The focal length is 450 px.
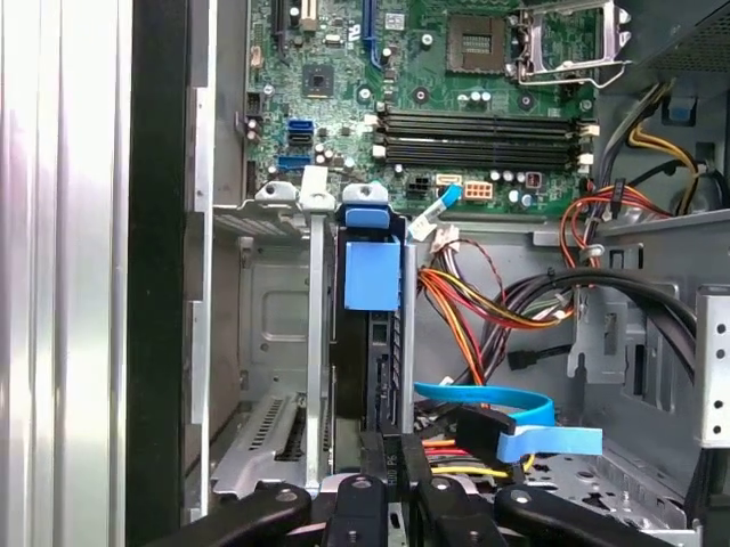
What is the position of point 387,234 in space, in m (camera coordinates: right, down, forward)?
(0.009, -0.018, 0.181)

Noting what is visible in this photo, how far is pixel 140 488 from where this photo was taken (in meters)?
0.156

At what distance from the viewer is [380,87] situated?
1.029 feet

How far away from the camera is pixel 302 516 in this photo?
0.099 meters

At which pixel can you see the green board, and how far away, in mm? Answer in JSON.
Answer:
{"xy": [456, 103], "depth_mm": 316}

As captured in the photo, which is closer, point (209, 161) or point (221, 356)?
point (209, 161)

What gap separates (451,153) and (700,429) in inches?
8.36

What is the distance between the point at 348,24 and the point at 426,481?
0.999 ft

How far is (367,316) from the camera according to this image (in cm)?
17.9

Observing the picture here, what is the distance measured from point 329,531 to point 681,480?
0.229m

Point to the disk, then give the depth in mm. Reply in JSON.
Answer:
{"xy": [371, 343], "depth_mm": 179}

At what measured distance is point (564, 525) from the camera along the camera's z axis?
0.094 metres

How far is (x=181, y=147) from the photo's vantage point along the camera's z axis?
0.155 m

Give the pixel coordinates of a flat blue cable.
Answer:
(532, 403)

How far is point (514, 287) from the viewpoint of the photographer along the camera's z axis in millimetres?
292

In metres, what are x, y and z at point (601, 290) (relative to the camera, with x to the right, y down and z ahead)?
(0.147, 0.007, 0.280)

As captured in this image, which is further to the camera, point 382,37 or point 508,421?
point 382,37

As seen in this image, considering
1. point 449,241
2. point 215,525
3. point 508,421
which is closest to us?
point 215,525

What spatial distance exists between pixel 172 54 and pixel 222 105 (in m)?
0.105

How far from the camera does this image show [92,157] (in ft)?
1.060
